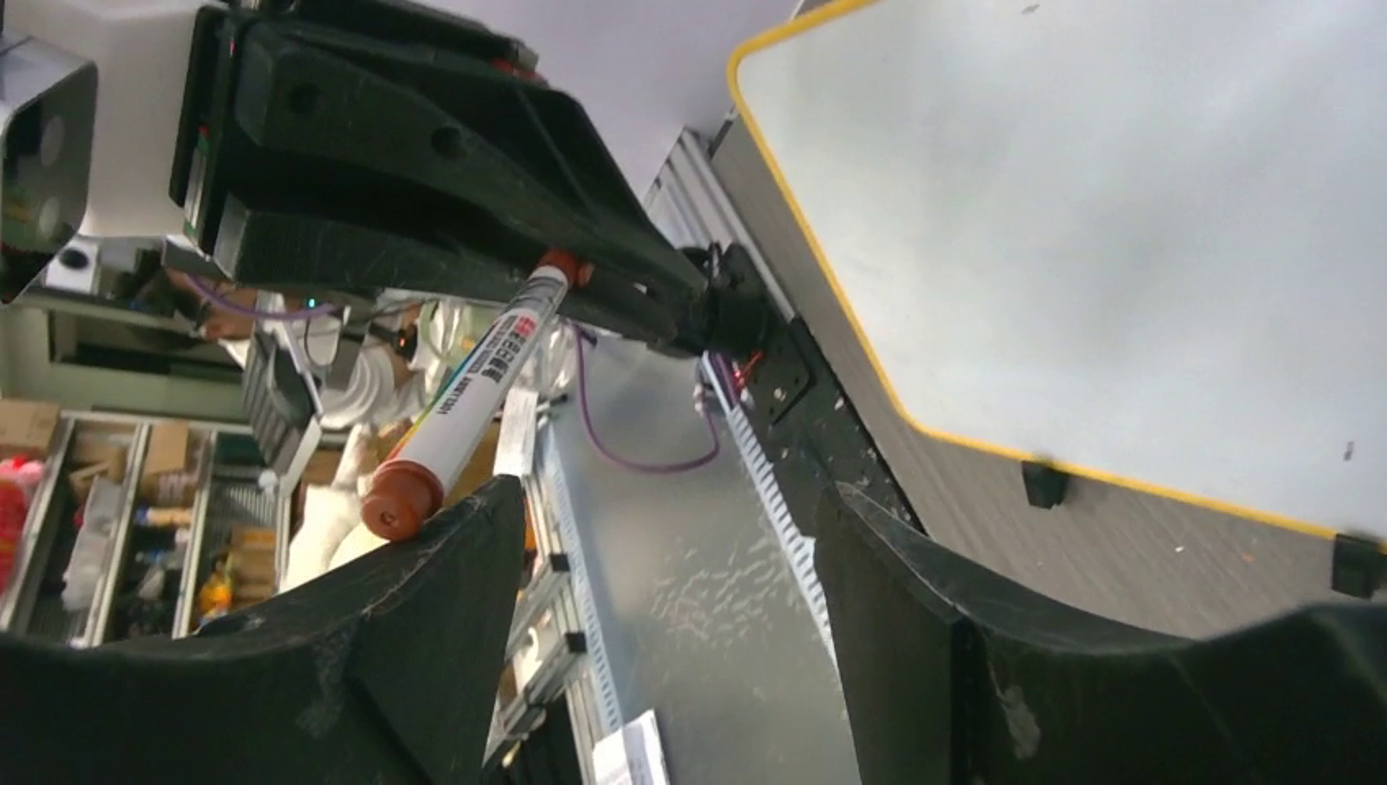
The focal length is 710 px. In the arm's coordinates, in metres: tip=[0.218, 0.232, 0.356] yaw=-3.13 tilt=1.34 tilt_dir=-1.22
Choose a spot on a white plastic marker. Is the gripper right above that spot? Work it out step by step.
White plastic marker: pixel (421, 470)
Going straight down, the gripper lands at: (1248, 554)
Gap right in the picture ≈ 0.015 m, after correcting for the viewing angle (in raw pixels, the point is left of the landing spot)
Gap up in the picture ≈ -0.005 m, after correcting for the viewing angle (in raw pixels, the point is above the landing spot)
Picture right, in the arm's axes = (cos(yaw), sin(yaw)) = (cos(-3.13), sin(-3.13)) = (-1.000, -0.012)
Picture up, in the arm's axes = (-sin(yaw), cos(yaw)) = (0.012, -1.000)
Move = gap right · picture right + gap up · picture up = 0.015 · (-1.000, -0.012) + (-0.005) · (0.012, -1.000) = (-0.015, 0.005) m
New position = tip + move = (0.218, 0.232) + (-0.015, 0.005) = (0.203, 0.237) m
Length of the move = √((-0.015)² + 0.005²) = 0.016 m
Lined up (within 0.02 m)? 0.016 < 0.02, so yes
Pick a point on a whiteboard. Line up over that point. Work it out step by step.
Whiteboard: pixel (1081, 175)
Going straight down, the gripper lands at: (1248, 554)
Gap right in the picture ≈ 0.024 m, after correcting for the viewing angle (in raw pixels, the point is left of the landing spot)
Gap up in the picture ≈ 0.133 m
Picture right, in the arm's axes = (cos(yaw), sin(yaw)) = (cos(-3.13), sin(-3.13)) = (-1.000, -0.012)
Picture up, in the arm's axes = (-sin(yaw), cos(yaw)) = (0.012, -1.000)
Move = gap right · picture right + gap up · picture up = 0.024 · (-1.000, -0.012) + 0.133 · (0.012, -1.000) = (-0.022, -0.133) m
New position = tip + move = (0.218, 0.232) + (-0.022, -0.133) = (0.196, 0.099) m
Length of the move = √((-0.022)² + (-0.133)²) = 0.135 m
Lined up before moving (within 0.02 m)? 0.135 ≥ 0.02, so no
